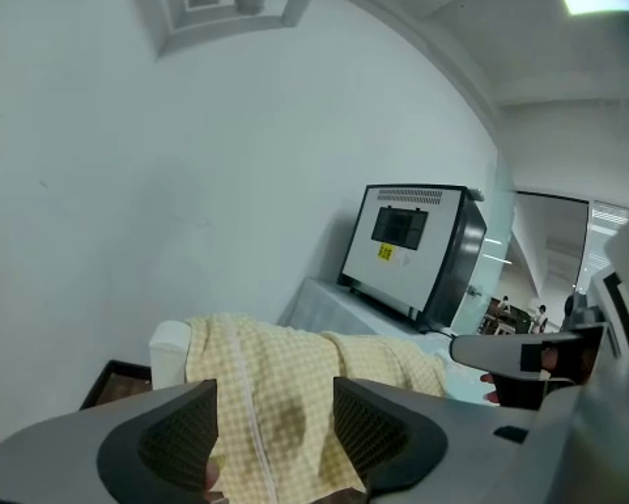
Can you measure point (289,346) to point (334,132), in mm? about 1018 mm
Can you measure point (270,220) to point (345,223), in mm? about 387 mm
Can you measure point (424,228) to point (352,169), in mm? about 509 mm
